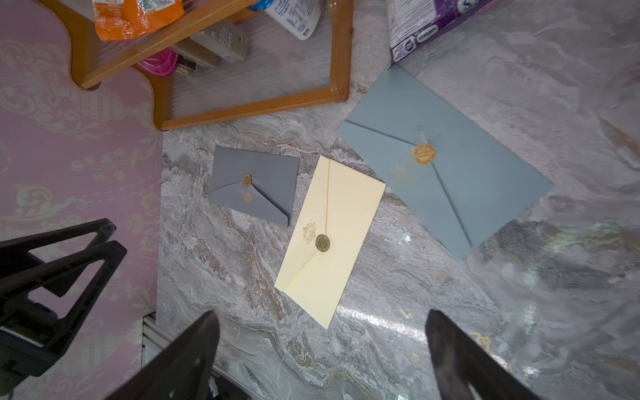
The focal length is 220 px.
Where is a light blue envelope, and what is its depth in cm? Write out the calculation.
Pixel: (443, 162)
Edge pixels: (362, 98), (507, 223)
Apparent size = sqrt((507 - 362)^2 + (223 - 98)^2) = 191 px
Real size: about 21.9 cm
Depth = focal length * real size / apparent size = 220 * 21.9 / 191 = 25.2 cm
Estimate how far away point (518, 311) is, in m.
0.23
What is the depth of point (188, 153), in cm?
52.5
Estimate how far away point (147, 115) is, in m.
0.61
